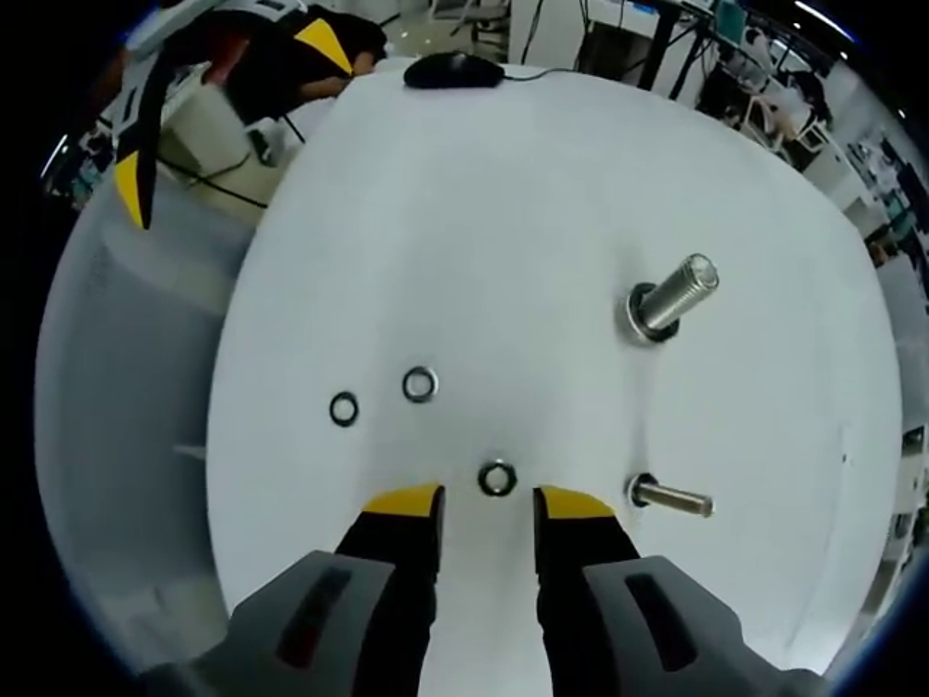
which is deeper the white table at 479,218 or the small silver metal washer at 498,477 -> white table
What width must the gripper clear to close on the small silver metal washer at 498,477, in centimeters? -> 1.8
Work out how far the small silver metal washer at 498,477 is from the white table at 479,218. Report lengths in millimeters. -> 151
